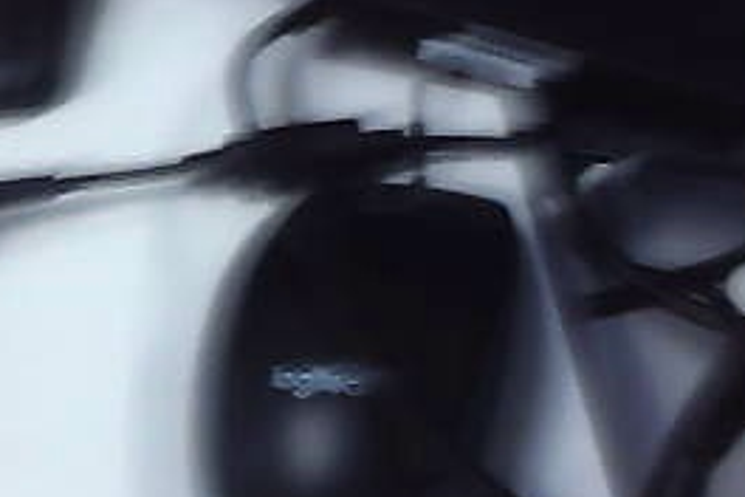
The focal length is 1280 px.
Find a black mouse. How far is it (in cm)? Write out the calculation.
Position in the image: (371, 309)
Opposite edges: (210, 354), (485, 429)
Span in the image = √((485 − 210)² + (429 − 354)²) = 285 px
Physical span ≈ 5.5 cm
Distance = focal length × physical span / span in the image = 1280 × 5.5 / 285 = 24.7 cm
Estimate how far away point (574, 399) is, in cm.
27.9
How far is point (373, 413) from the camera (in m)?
0.24
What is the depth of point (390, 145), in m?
0.34
